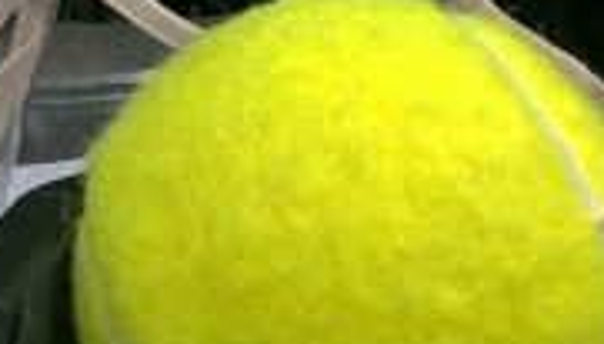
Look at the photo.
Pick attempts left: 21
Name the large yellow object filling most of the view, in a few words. a tennis ball
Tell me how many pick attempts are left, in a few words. 21 pick attempts
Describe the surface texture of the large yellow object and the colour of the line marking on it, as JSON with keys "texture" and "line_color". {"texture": "fuzzy", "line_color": "white"}
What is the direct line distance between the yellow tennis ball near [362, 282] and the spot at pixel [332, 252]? about 0.4 cm
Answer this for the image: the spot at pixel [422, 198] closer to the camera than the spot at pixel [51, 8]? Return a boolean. true
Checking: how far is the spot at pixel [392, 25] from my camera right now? about 7.4 cm
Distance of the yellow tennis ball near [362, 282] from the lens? about 6.3 cm
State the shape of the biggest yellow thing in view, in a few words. round, like a sphere
